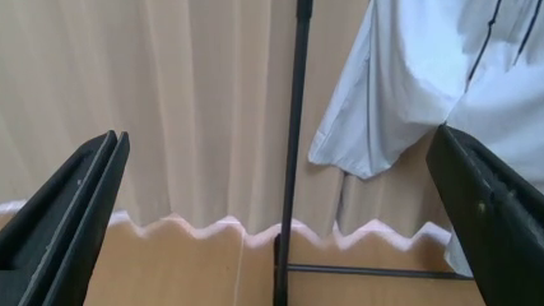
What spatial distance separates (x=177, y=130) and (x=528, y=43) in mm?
804

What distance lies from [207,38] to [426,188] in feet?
2.369

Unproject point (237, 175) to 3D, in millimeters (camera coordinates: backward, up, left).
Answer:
(-1243, -66, 104)

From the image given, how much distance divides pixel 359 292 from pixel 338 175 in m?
0.334

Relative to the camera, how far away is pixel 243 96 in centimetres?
105.3

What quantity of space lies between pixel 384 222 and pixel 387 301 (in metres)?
0.265

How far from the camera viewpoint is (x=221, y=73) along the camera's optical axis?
1025 millimetres

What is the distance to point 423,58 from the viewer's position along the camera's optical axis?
0.764 m

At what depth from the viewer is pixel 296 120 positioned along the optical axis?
0.814m

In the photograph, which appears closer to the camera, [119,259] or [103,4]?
[103,4]

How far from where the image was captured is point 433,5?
0.769 meters

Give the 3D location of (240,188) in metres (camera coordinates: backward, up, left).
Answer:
(-1.271, -0.107, 0.099)

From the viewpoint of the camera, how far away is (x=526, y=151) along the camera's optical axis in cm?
68.1

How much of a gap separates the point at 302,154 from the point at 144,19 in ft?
1.760

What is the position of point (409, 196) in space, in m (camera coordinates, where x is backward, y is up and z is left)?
(-1.237, -0.128, -0.397)

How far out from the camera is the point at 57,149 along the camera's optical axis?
3.867 ft

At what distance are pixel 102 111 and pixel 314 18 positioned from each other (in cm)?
59.1

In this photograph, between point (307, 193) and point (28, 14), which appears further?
point (307, 193)

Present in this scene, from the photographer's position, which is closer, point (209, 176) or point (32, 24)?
point (32, 24)

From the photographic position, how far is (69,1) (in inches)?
35.90

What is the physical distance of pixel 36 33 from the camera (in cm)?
95.9
